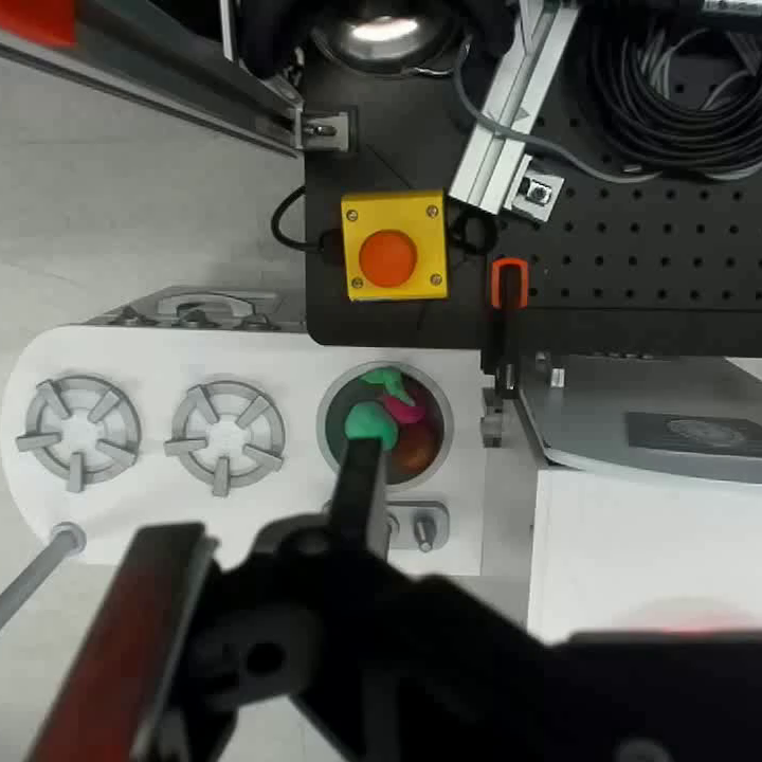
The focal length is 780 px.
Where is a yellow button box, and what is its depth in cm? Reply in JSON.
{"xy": [393, 249], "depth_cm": 52.2}
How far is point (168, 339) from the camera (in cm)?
91.2
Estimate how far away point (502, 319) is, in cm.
61.3
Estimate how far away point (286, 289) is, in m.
1.365
